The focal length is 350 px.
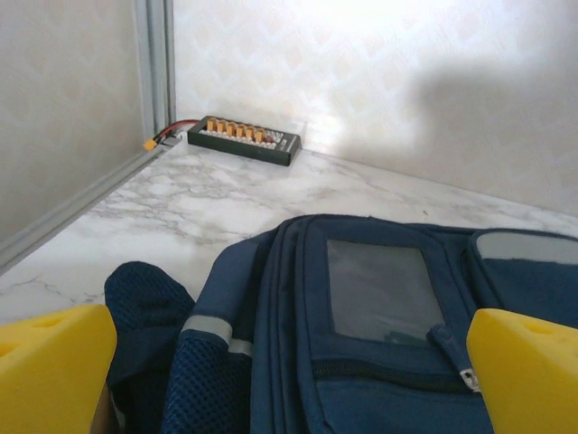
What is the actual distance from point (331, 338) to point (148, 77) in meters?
0.45

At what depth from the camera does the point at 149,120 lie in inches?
20.49

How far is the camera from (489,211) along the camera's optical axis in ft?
1.48

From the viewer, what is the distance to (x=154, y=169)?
0.41 metres

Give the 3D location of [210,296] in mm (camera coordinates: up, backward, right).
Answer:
(-49, -213, -46)

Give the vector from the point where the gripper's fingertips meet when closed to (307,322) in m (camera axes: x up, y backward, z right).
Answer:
(-0.029, -0.101, 0.010)

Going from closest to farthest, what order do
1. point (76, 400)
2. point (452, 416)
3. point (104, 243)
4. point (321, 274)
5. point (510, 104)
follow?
point (76, 400) → point (452, 416) → point (321, 274) → point (104, 243) → point (510, 104)

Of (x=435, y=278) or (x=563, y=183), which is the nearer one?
(x=435, y=278)

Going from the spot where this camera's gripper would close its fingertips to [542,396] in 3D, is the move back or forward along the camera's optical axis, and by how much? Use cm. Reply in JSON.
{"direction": "back", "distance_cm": 2.7}

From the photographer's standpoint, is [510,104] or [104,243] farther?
[510,104]

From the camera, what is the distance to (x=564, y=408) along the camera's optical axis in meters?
0.06

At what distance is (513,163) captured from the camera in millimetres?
457

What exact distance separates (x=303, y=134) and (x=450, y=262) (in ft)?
1.00

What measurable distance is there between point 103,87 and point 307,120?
0.861 ft

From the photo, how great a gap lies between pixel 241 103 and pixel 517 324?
0.49 metres

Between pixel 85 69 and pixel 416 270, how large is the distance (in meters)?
0.40

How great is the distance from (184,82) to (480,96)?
39.8 centimetres

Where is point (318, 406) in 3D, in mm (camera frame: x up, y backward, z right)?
(-88, -163, 14)

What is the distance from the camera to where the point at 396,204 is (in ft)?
1.41

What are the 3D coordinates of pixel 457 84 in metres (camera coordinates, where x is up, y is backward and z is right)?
(0.158, -0.425, 0.205)

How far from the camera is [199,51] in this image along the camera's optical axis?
1.596 ft

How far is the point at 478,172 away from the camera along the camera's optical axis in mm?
475

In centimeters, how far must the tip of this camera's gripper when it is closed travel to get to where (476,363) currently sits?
5.0

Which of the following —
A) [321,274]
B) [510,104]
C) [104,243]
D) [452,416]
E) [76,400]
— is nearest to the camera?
[76,400]

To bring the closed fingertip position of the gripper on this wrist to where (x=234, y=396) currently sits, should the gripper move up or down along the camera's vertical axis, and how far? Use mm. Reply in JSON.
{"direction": "down", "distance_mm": 59}

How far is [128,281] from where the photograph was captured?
216mm

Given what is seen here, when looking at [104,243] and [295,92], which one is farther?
[295,92]
